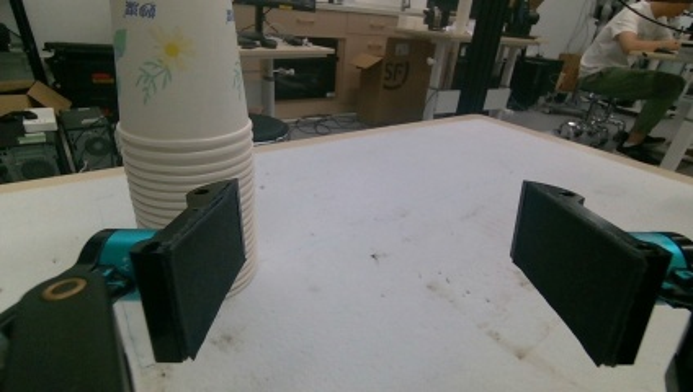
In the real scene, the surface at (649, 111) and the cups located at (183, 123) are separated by three hundred twenty-nine centimetres, point to point.
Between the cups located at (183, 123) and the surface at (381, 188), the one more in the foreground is the cups located at (183, 123).
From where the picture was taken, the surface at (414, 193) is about thirty-nine centimetres away.
